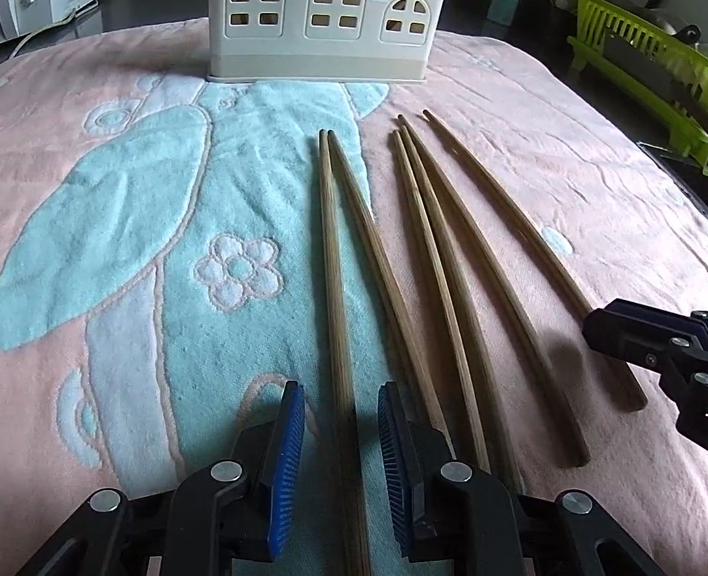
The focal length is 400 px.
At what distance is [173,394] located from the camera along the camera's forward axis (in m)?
0.12

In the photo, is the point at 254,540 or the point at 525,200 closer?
the point at 254,540

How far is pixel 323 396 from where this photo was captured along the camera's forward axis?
0.13m

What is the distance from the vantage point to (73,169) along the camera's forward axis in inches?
7.40

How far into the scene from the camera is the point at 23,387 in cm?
10.8

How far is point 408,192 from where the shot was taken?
8.31 inches

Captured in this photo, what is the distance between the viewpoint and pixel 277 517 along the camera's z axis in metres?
0.07

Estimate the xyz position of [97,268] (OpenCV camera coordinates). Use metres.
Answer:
(-0.111, -0.009, 0.149)

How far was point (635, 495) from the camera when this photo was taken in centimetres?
11.9

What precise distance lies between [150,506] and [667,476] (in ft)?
0.64

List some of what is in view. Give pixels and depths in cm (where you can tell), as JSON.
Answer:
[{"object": "cream utensil holder", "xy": [326, 0], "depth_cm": 25.0}, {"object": "green dish rack", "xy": [672, 71]}]

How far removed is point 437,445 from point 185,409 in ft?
0.27

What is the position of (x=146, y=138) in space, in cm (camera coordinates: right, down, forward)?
(-12.9, -9.4, 21.6)

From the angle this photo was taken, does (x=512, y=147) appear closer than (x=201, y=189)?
No

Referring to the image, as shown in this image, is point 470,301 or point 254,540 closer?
point 254,540

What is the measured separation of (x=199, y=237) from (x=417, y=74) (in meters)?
0.27

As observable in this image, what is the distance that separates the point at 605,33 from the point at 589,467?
80.1 cm

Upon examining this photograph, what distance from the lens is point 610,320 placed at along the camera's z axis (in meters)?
0.14
